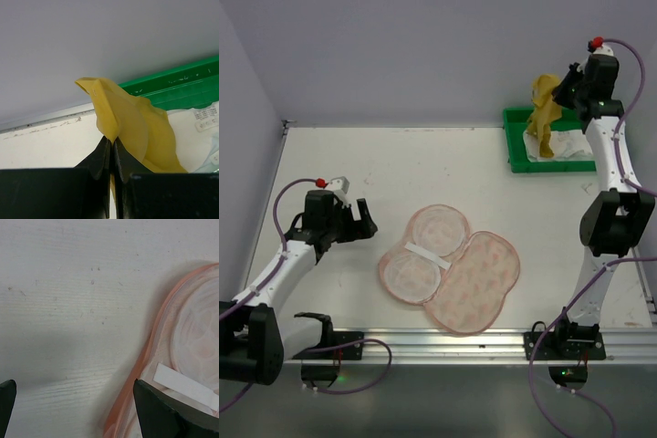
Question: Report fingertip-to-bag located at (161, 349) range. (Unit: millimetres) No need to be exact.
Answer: approximately 132 mm

